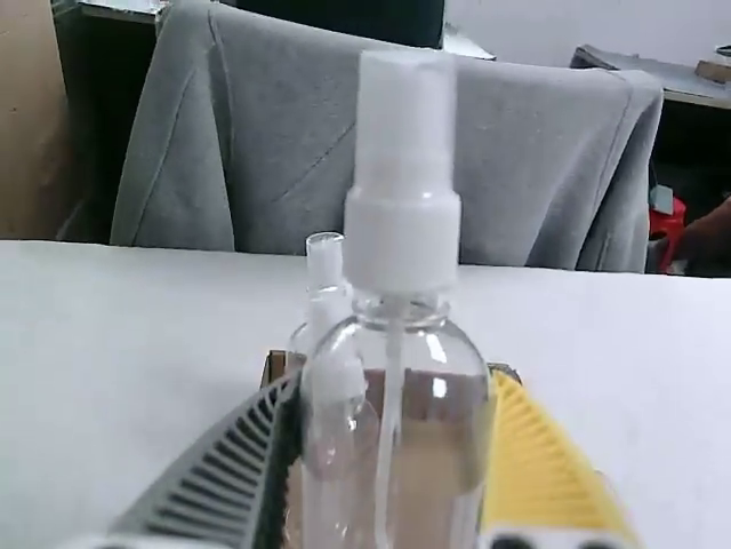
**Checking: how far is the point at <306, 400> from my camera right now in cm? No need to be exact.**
11

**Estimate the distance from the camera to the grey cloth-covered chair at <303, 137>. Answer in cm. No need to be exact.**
51

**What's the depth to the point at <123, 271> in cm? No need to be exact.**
43

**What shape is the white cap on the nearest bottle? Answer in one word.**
Cylindrical

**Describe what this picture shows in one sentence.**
A gripper with one grey and one yellow ribbed finger holds a clear spray bottle over a white table, with another clear bottle and a brown box behind it and a grey cloth-covered chair in the background.

